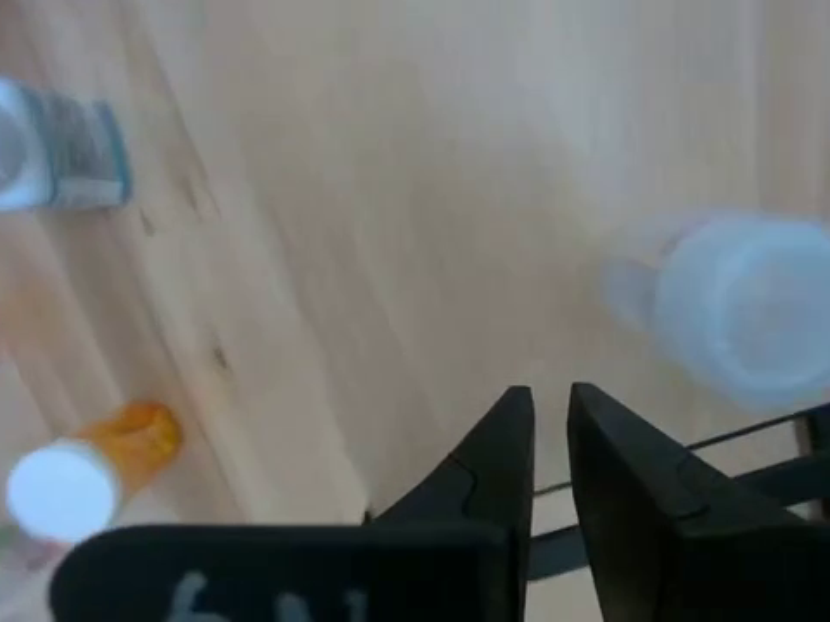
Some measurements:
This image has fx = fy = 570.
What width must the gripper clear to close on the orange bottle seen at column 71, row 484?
about 1.5 inches

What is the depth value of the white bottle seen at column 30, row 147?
about 8.3 inches

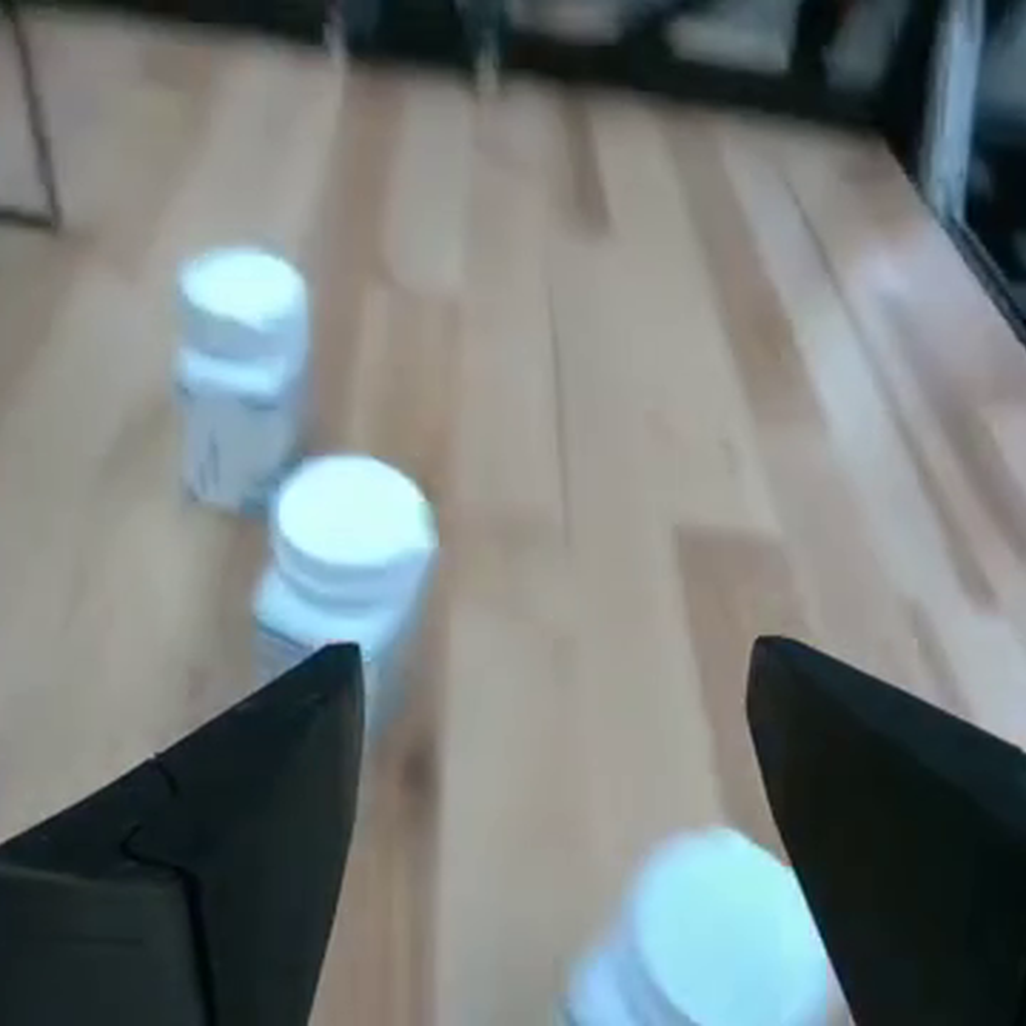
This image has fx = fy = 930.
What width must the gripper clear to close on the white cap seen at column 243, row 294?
about 1.5 inches

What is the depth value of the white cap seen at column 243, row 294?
about 11.4 inches

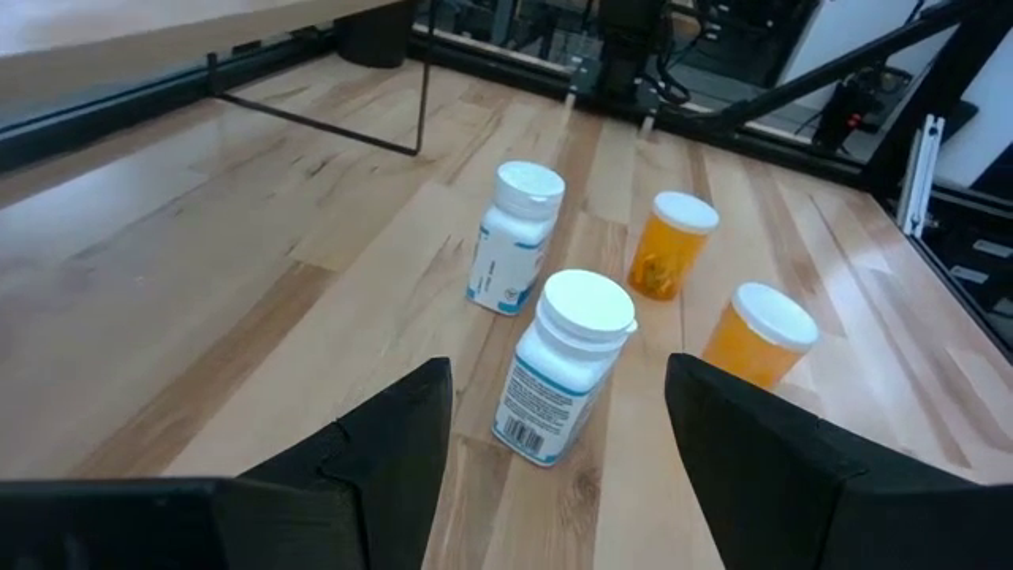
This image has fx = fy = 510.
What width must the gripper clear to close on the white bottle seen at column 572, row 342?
about 1.5 inches

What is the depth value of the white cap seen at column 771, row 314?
about 10.2 inches

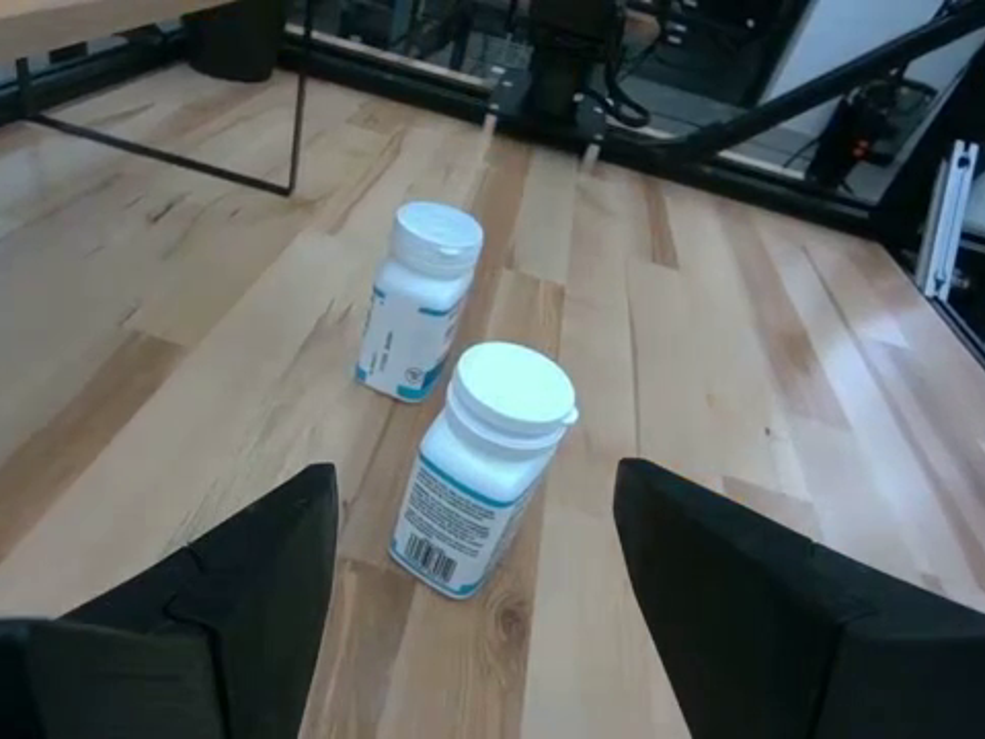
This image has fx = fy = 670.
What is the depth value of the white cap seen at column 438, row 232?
about 11.0 inches

